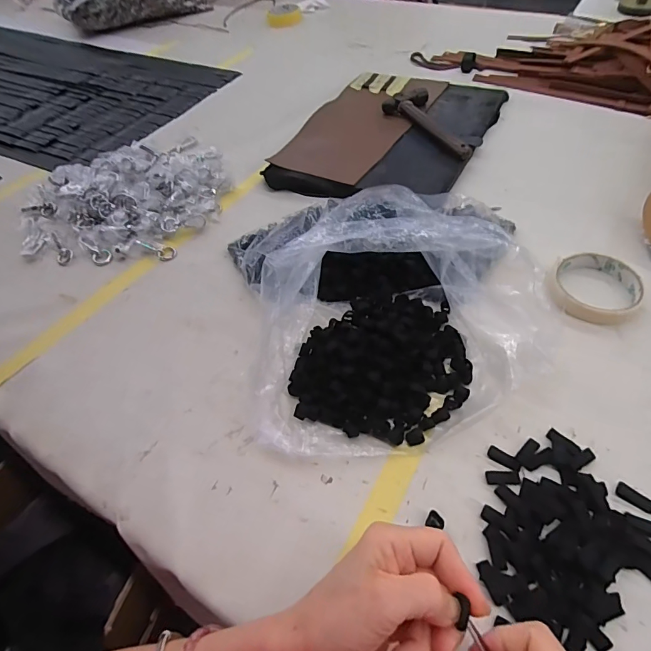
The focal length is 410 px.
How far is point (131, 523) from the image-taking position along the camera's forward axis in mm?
334

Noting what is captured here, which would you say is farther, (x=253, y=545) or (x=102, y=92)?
(x=102, y=92)

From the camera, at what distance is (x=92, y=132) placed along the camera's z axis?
2.382 ft

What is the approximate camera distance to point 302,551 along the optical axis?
0.31 meters

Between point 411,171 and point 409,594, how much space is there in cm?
51.2

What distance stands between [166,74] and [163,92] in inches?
2.46

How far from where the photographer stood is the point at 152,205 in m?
0.54

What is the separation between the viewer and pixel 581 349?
38.9 centimetres

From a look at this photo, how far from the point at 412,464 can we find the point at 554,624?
132mm

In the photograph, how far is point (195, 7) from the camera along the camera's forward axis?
1.08 m

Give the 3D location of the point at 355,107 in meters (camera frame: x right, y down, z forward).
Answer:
(0.052, -0.373, 0.687)

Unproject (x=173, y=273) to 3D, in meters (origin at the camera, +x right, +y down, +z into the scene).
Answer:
(-0.184, -0.064, 0.502)

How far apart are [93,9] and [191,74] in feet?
1.42

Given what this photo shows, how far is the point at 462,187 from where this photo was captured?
54.6cm

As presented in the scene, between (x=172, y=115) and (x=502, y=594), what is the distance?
852mm

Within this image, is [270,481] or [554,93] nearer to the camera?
[270,481]

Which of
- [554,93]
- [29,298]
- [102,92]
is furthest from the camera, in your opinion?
[102,92]

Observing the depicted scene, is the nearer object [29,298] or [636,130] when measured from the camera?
[29,298]

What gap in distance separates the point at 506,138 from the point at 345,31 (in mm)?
585

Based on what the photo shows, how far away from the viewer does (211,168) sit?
23.83 inches

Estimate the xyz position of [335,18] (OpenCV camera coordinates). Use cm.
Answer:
(2.6, -76.6, 99.7)

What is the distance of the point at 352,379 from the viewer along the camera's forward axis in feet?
1.20

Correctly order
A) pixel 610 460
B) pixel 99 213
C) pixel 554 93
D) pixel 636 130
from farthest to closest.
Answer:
pixel 554 93 > pixel 636 130 > pixel 99 213 > pixel 610 460
